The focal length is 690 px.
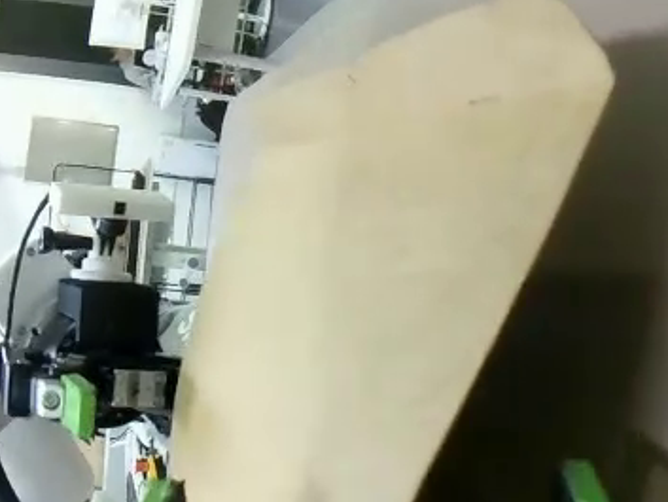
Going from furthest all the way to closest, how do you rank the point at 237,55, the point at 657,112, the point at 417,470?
the point at 237,55, the point at 657,112, the point at 417,470

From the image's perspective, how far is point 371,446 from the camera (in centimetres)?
15.0

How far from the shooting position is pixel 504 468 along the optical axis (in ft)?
0.703

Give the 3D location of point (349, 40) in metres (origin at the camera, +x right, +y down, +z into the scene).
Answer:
(0.009, -0.130, 0.410)

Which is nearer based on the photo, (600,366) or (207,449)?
(600,366)

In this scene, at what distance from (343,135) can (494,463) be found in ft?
0.426

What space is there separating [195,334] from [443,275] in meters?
0.214

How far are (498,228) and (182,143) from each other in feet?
17.329

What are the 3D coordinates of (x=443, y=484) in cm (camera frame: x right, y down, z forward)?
(4.2, 8.9, 25.0)

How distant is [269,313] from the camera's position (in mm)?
249

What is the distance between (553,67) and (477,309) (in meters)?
0.060

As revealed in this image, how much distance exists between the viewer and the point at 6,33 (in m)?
5.324

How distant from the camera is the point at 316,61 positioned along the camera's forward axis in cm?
46.8

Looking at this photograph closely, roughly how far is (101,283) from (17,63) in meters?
5.844

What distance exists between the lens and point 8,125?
211.92 inches

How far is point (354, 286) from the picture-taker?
19.4 cm

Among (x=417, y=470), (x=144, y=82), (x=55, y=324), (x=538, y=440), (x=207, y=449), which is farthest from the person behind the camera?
(x=144, y=82)

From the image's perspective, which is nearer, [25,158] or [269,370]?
[269,370]

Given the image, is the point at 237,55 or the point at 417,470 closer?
the point at 417,470

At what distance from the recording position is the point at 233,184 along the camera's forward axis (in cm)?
70.0

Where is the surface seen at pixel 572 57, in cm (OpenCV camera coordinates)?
(5.3, -4.4, 14.4)

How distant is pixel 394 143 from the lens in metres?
0.211
